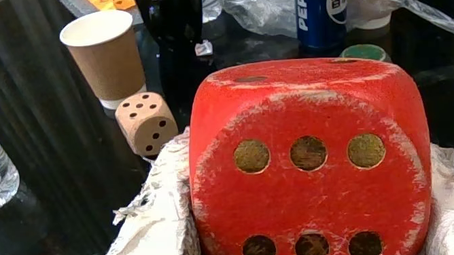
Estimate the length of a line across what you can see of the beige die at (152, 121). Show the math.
Actual span ≈ 5.3 cm
Endpoints: (124, 136), (171, 112)
Span in the image = sqrt((171 - 124)^2 + (136 - 112)^2) = 53 px
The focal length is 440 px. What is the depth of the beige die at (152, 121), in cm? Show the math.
Depth = focal length * actual span / span in the image = 440 * 5.3 / 53 = 44.0 cm
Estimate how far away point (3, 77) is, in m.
0.632
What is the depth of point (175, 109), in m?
0.522
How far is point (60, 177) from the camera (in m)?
0.459
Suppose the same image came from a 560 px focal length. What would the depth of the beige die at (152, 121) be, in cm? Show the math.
Depth = focal length * actual span / span in the image = 560 * 5.3 / 53 = 56.0 cm
